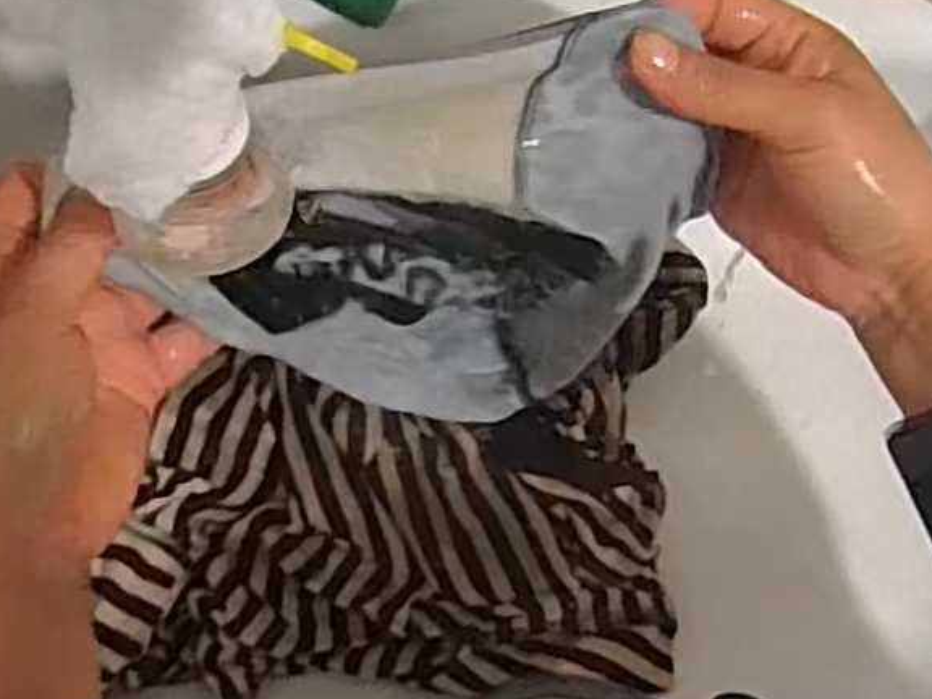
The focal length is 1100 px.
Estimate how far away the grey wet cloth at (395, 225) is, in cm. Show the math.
Edges: (114, 276), (715, 148)
Physical span ~ 22.3 cm
Apparent span = sqrt((715 - 114)**2 + (276 - 148)**2) = 614 px
Depth = focal length * physical span / apparent span = 1100 * 22.3 / 614 = 40.0 cm
